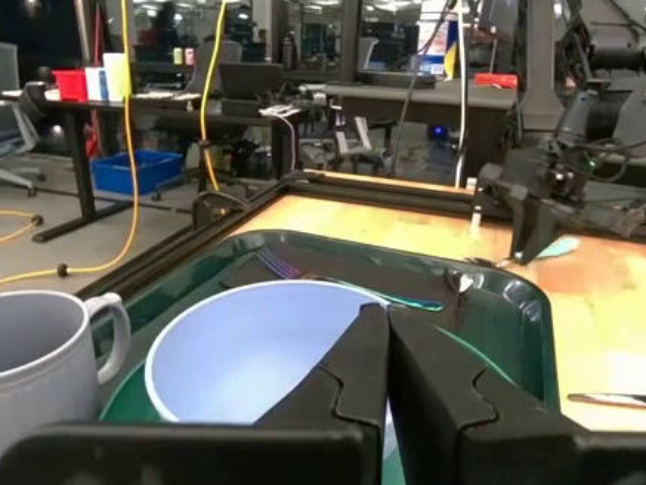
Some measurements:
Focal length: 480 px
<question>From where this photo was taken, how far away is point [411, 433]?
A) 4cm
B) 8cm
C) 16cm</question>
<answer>B) 8cm</answer>
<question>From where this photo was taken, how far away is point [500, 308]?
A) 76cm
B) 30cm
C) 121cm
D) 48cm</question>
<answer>D) 48cm</answer>
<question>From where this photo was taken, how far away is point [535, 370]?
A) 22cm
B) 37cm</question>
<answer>B) 37cm</answer>
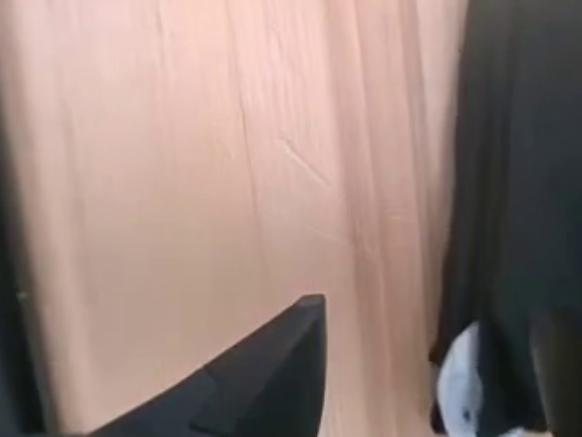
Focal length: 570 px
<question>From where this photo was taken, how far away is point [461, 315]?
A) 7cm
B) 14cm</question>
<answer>B) 14cm</answer>
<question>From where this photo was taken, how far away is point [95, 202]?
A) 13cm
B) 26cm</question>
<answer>A) 13cm</answer>
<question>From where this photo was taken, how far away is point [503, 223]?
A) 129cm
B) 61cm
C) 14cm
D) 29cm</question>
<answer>C) 14cm</answer>
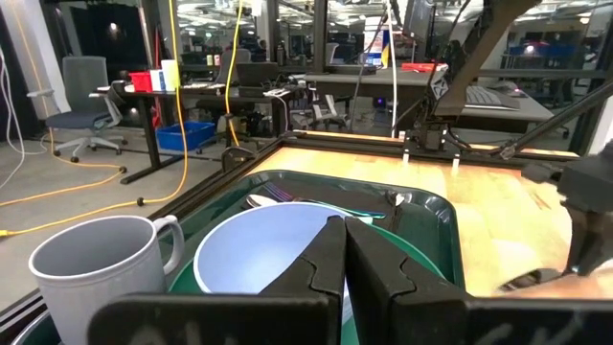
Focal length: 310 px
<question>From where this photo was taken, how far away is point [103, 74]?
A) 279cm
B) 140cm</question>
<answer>A) 279cm</answer>
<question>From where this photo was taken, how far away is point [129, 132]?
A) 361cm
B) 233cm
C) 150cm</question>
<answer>A) 361cm</answer>
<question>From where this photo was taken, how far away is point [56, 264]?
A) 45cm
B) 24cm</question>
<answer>B) 24cm</answer>
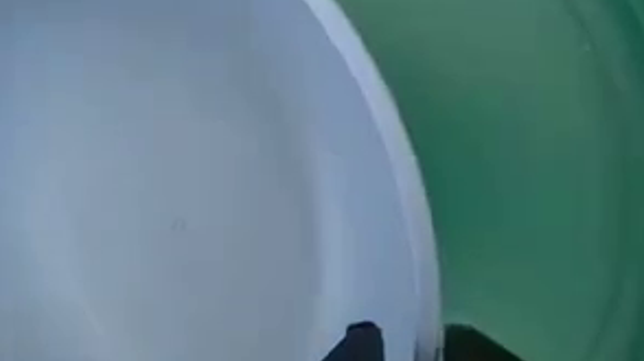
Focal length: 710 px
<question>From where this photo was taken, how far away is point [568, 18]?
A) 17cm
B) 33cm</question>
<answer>A) 17cm</answer>
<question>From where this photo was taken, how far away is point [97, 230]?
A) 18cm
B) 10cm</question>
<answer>A) 18cm</answer>
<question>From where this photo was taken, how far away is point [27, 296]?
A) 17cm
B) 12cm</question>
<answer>A) 17cm</answer>
